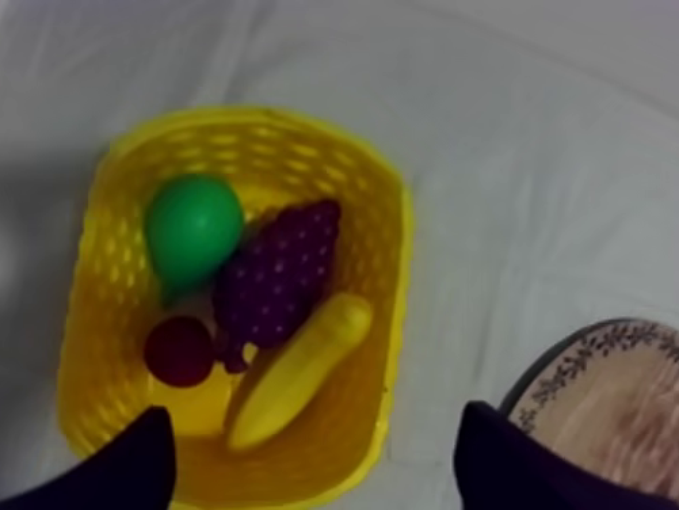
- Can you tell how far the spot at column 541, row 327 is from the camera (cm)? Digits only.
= 42.3
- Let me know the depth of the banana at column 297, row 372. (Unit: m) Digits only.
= 0.327
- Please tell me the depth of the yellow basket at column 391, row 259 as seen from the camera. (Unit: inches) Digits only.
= 12.2
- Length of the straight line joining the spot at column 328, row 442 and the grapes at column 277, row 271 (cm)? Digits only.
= 11.4
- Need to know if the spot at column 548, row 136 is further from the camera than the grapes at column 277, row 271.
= Yep.
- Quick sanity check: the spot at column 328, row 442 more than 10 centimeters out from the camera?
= Yep.
